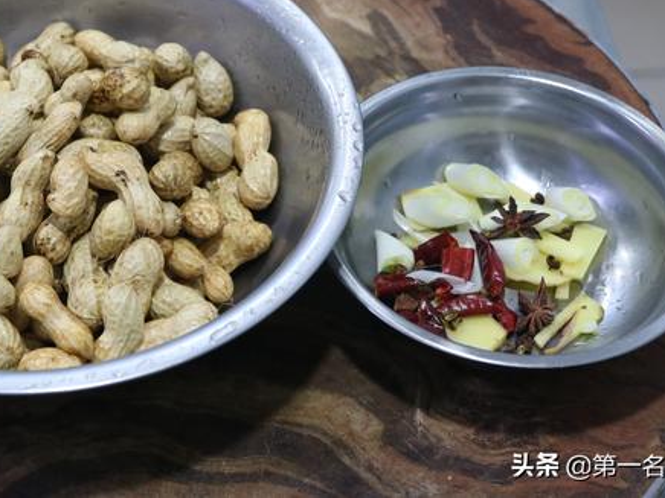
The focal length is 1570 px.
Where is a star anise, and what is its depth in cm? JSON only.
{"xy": [516, 221], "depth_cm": 72.6}
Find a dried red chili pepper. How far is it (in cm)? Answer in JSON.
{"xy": [490, 265], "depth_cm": 71.0}
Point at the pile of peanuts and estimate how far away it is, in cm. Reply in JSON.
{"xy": [52, 198], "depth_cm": 67.8}
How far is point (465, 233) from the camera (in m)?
0.731
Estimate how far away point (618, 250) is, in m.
0.734
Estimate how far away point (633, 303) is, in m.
0.709
